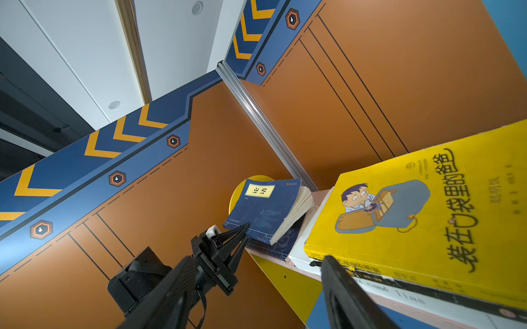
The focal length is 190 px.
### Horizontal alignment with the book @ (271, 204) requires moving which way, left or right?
Right for the book @ (271, 204).

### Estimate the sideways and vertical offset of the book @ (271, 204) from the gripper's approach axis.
Move the gripper 0.033 metres right and 0.162 metres down.

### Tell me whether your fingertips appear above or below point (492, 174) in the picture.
The fingertips appear below point (492, 174) in the picture.

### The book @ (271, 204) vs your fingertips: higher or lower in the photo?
The book @ (271, 204) is higher in the photo.

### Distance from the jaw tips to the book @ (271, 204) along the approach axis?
Looks like 0.239 metres.

